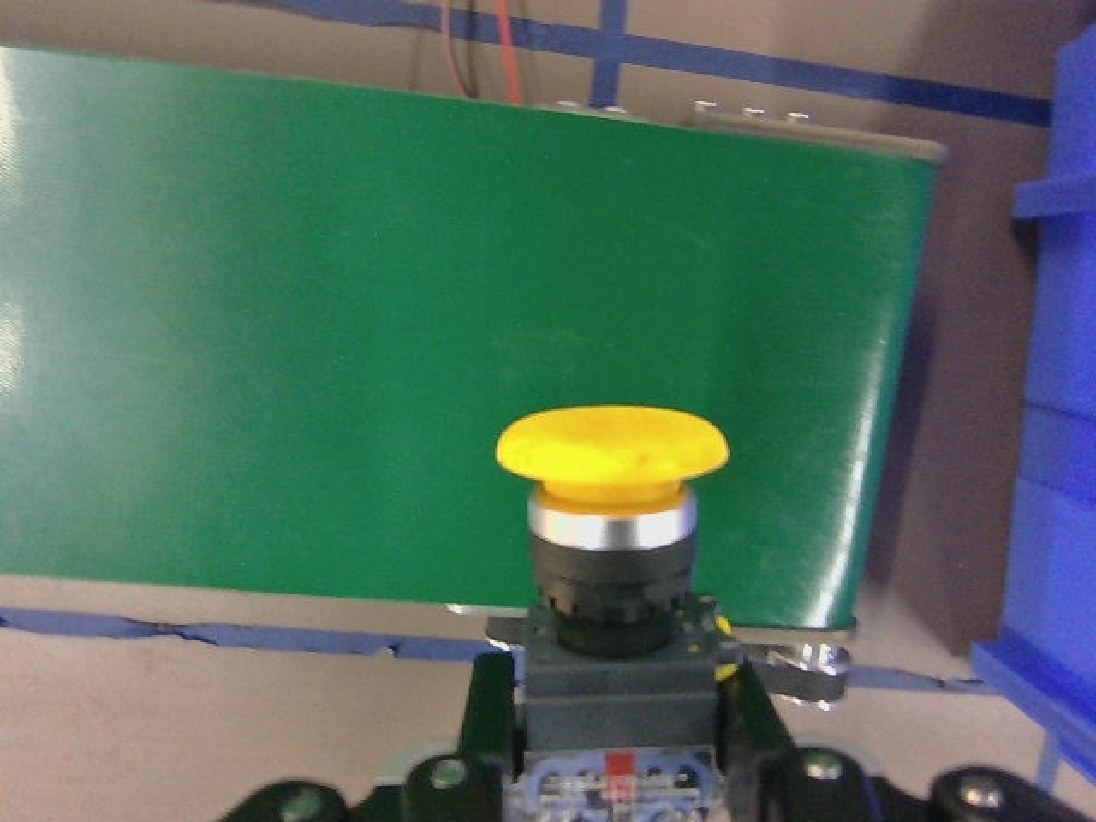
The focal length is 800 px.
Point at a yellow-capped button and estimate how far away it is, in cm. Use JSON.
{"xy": [600, 458], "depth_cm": 13.7}
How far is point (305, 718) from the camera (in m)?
0.33
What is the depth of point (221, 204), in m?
0.23
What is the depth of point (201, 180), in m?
0.22
